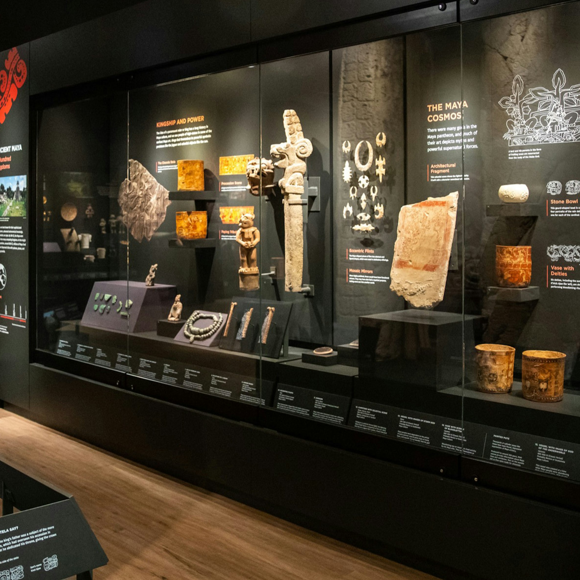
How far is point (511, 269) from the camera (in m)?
2.881
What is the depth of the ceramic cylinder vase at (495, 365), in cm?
294.3
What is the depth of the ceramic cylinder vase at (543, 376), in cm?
281.2
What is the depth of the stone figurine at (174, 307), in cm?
458.6
